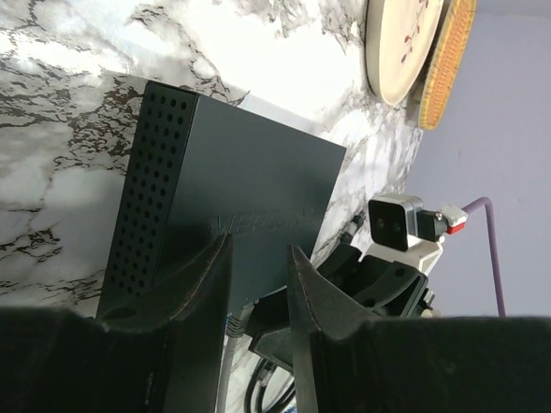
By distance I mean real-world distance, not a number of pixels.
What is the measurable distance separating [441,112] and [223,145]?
0.563 meters

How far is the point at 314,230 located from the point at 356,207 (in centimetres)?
20.6

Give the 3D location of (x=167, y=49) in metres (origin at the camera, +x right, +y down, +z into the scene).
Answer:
(-0.039, -0.057, 0.131)

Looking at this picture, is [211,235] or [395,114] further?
[395,114]

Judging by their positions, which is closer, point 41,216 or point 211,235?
point 41,216

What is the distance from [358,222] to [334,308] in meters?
0.363

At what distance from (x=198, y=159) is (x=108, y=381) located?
0.093m

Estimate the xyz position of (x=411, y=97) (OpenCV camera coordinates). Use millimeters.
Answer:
(184, -148, 494)

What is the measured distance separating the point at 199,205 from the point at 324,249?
0.260 m

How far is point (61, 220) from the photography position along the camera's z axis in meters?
0.118

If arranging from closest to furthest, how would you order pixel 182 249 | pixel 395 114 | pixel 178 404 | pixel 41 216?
pixel 178 404, pixel 41 216, pixel 182 249, pixel 395 114

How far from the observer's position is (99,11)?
10.6cm

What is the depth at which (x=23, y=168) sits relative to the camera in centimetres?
10.3

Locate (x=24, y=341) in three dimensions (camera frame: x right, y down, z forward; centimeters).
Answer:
(-2.3, 1.2, 3.3)

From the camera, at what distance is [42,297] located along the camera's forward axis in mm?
122

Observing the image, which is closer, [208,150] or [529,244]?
[208,150]

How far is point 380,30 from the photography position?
26.8cm

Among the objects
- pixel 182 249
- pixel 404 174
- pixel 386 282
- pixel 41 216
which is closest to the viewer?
pixel 41 216

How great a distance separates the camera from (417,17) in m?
0.362

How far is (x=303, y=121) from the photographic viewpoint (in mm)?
242

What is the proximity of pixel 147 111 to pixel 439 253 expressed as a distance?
0.789 feet

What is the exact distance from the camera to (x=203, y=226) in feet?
0.472

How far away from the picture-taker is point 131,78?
123mm
